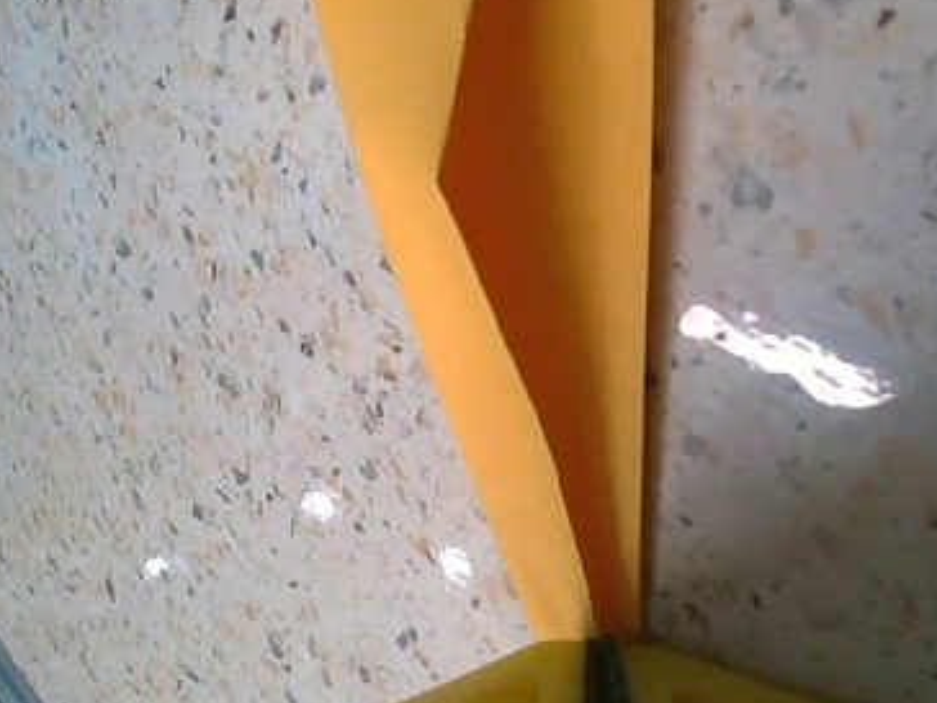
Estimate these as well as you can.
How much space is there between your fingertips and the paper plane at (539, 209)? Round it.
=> About 2 inches
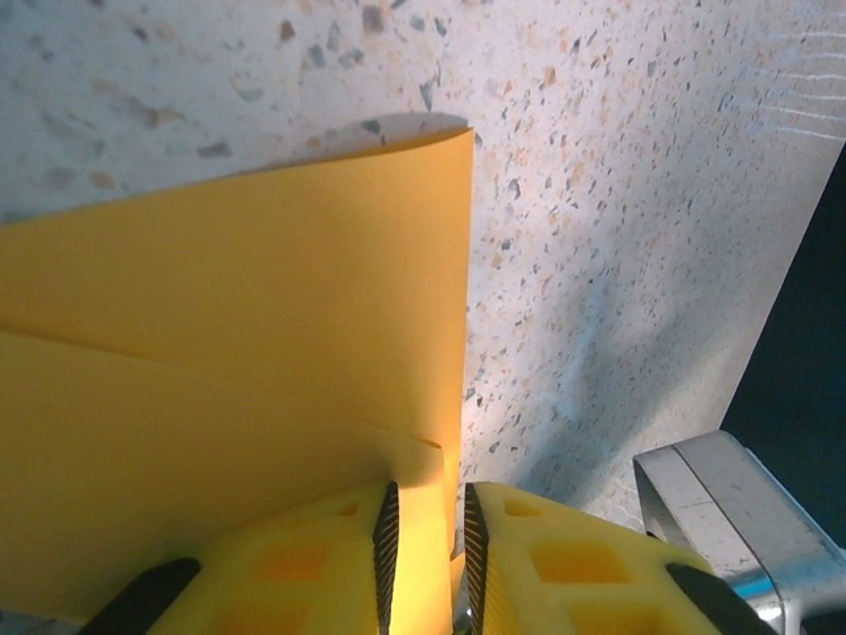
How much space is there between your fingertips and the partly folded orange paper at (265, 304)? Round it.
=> About 2 inches
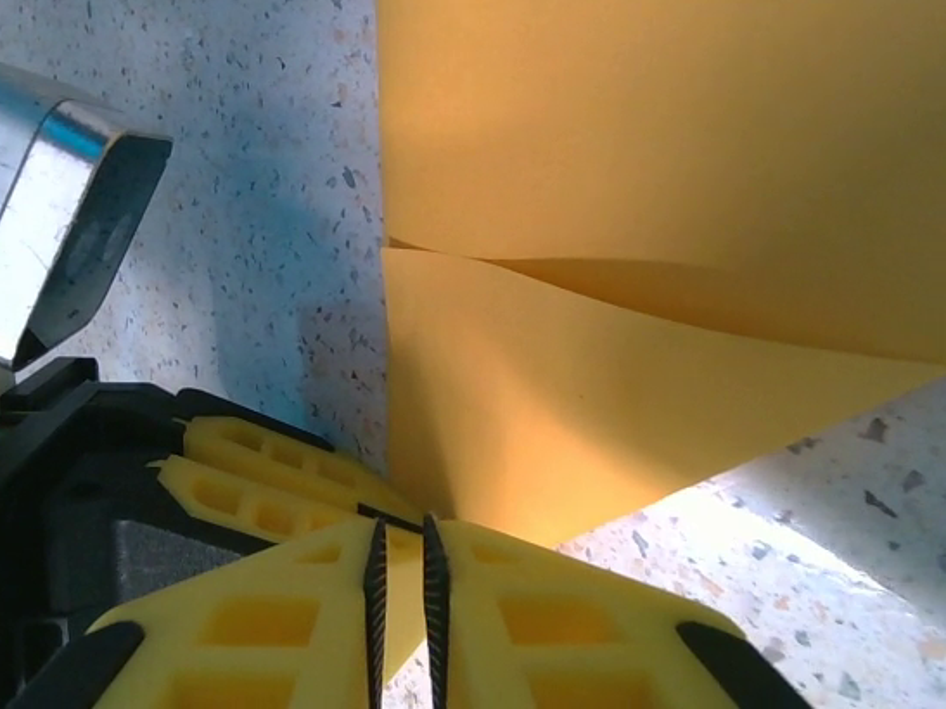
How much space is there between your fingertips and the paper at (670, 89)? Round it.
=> About 3 inches
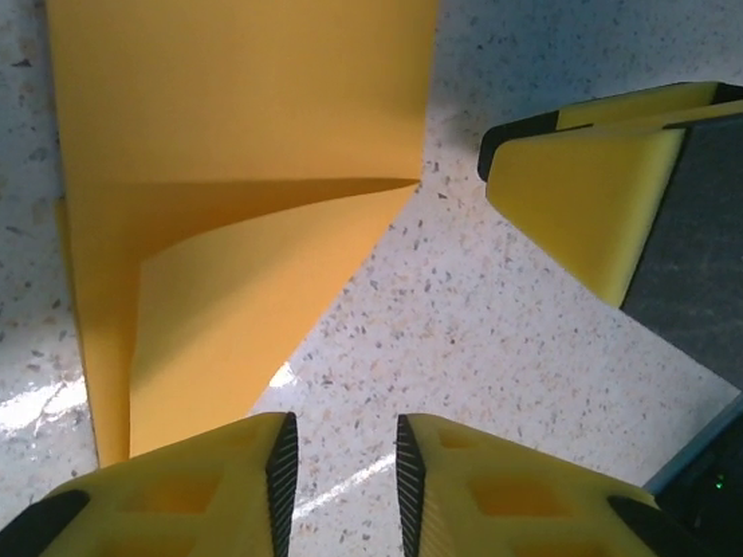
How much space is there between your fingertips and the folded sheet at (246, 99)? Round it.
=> About 3 inches
